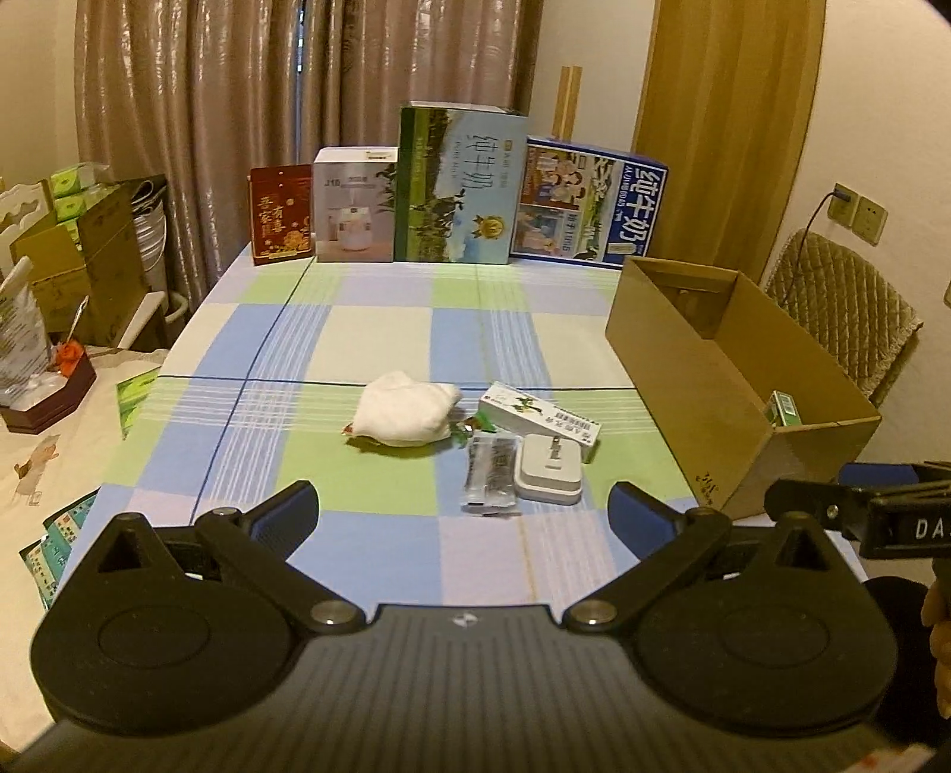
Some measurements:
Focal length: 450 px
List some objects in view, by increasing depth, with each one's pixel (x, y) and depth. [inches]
1. clear plastic packet: [489, 486]; 14.7 in
2. open cardboard box: [704, 349]; 15.3 in
3. small green box: [781, 410]; 17.2 in
4. white rectangular box: [513, 410]; 17.7 in
5. red box: [280, 197]; 25.3 in
6. white rectangular box: [353, 187]; 25.5 in
7. blue milk carton box: [460, 167]; 25.7 in
8. blue milk carton box: [578, 203]; 29.3 in

